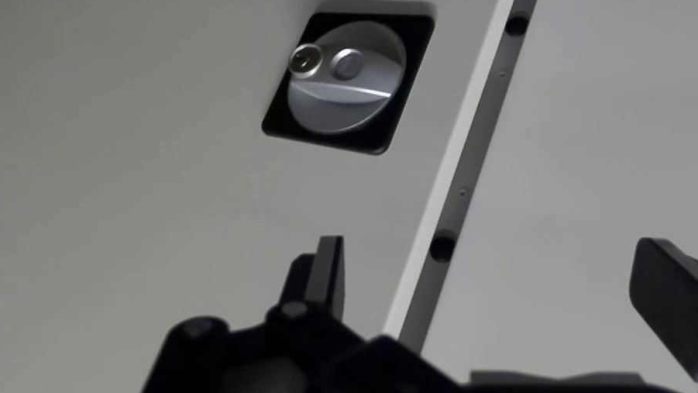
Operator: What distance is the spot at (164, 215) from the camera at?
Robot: About 352 millimetres.
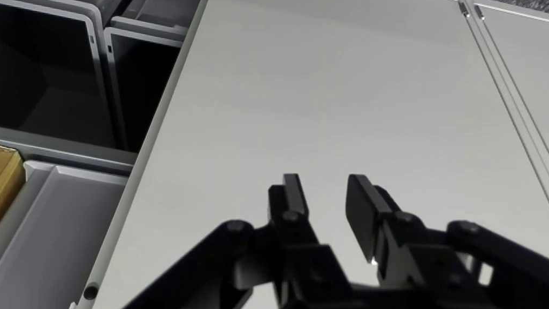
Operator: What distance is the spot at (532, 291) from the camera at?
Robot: About 104 millimetres.
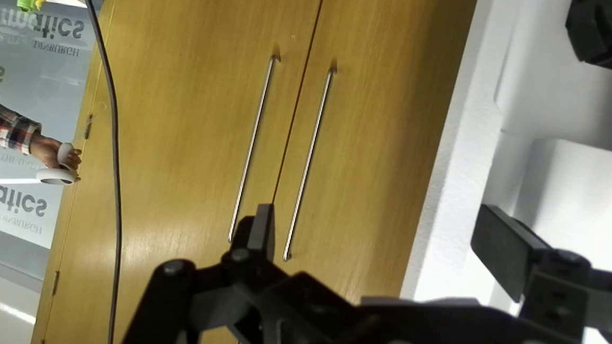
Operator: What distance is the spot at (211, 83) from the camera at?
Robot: About 1300 millimetres.
